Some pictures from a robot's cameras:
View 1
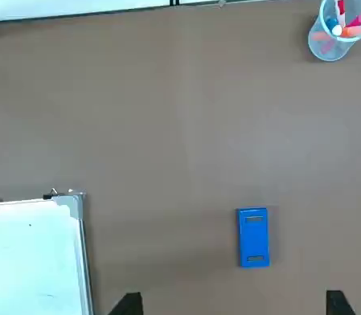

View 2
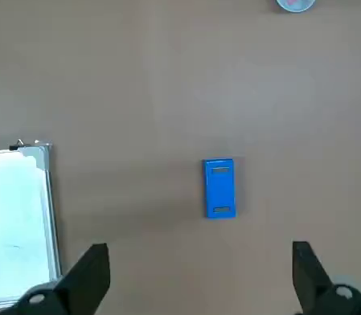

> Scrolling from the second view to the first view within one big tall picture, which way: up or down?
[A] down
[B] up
B
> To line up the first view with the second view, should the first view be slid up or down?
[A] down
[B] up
B
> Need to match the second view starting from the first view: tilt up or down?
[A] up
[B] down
B
